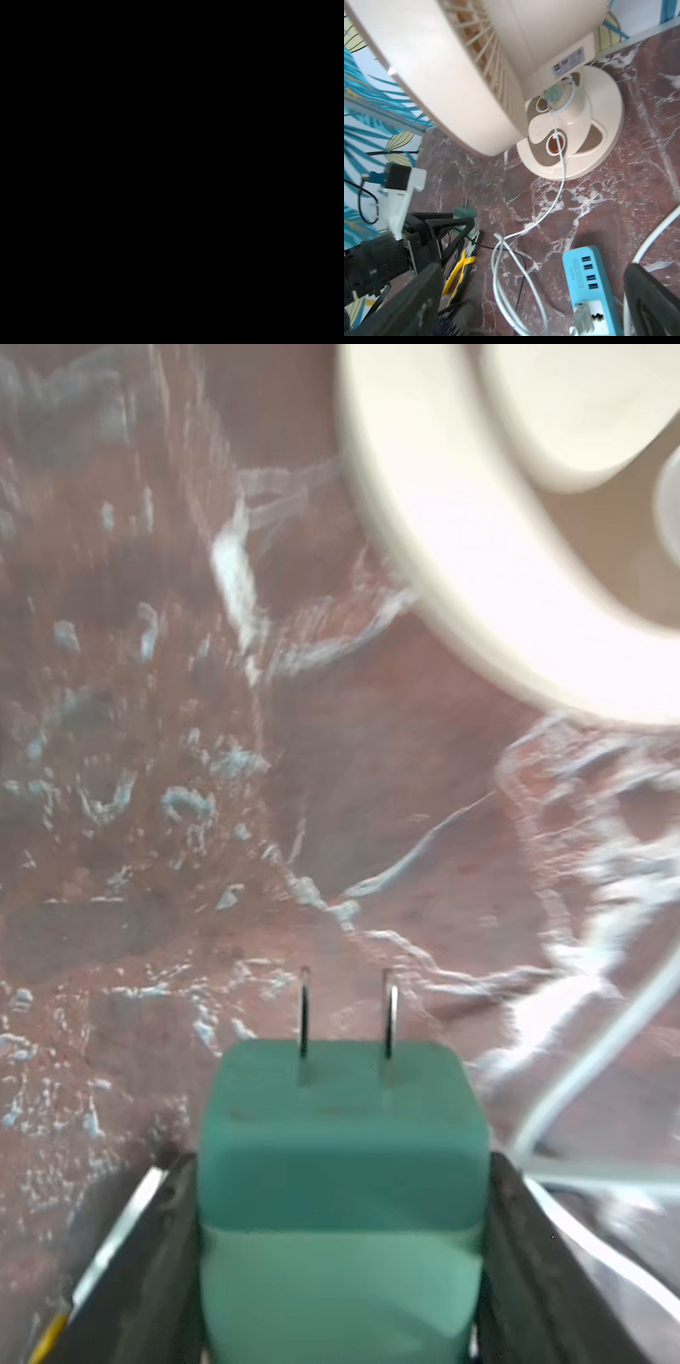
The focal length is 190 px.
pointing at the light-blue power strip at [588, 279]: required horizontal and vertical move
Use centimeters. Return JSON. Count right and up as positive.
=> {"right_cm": 7.6, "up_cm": -15.9}
